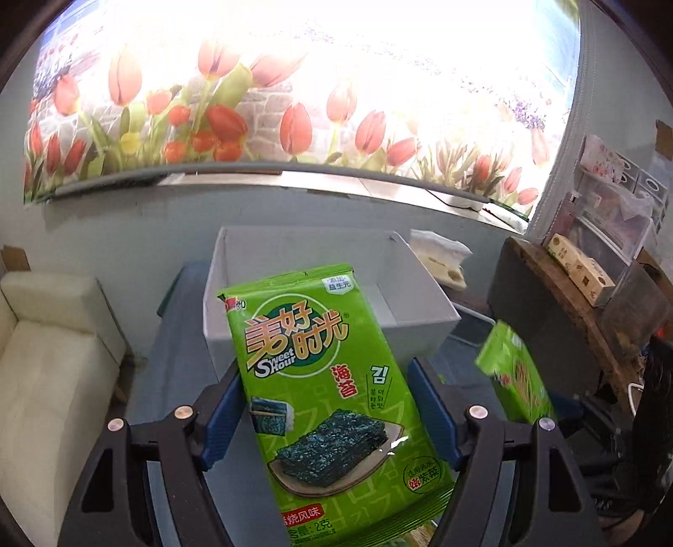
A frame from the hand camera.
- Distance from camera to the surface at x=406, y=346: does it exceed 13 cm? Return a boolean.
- true
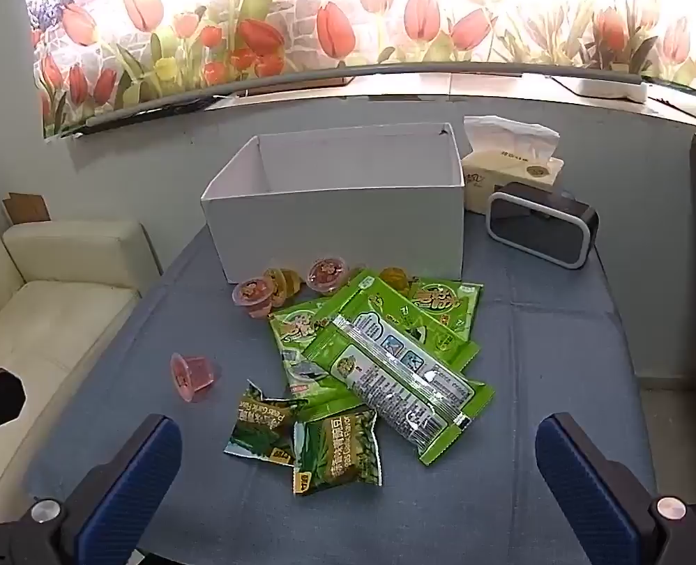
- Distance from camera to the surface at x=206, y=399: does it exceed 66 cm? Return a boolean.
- false
